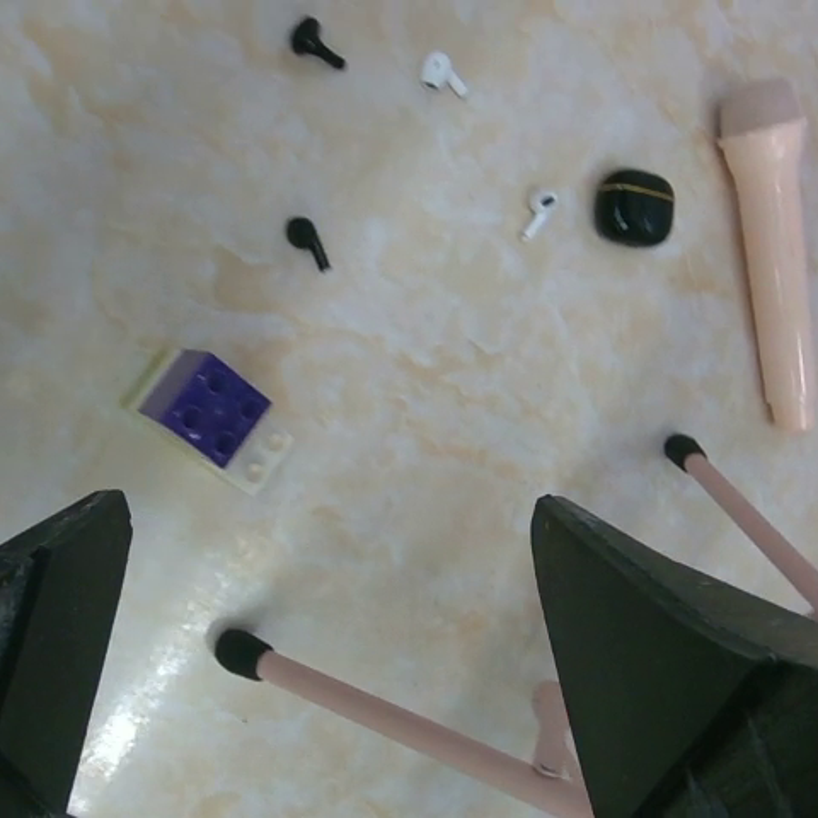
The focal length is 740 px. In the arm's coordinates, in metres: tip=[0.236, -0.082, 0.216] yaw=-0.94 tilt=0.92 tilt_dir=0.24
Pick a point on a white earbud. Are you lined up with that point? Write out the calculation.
White earbud: at (438, 75)
Spot straight below the gripper: (116, 435)
Offset right in the image ≈ 0.165 m
Offset up in the image ≈ 0.188 m
Image right, in the arm's axes = (cos(yaw), sin(yaw)) = (cos(-0.94), sin(-0.94)) = (0.590, -0.808)
Image up, in the arm's axes = (-sin(yaw), cos(yaw)) = (0.808, 0.590)
Move = offset right * image right + offset up * image up = 0.165 * (0.590, -0.808) + 0.188 * (0.808, 0.590) = (0.249, -0.022) m
Goal = tip + move = (0.236, -0.082) + (0.249, -0.022) = (0.485, -0.104) m
Length of the move = sqrt(0.249^2 + (-0.022)^2) = 0.250 m
Lined up (within 0.02 m)? 0.250 >= 0.02, so no
